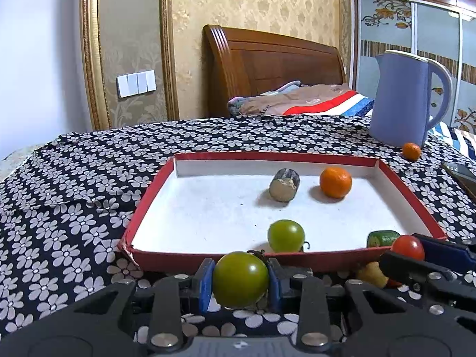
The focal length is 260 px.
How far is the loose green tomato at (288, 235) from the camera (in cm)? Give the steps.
True size ≈ 3.5 cm
Edges: (267, 236), (305, 235)
Size in pixels = sqrt((305 - 267)^2 + (236 - 235)^2) = 38 px
Depth = focal length * true size / size in pixels = 260 * 3.5 / 38 = 23.9 cm
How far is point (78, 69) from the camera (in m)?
0.743
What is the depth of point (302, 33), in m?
1.753
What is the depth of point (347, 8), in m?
2.133
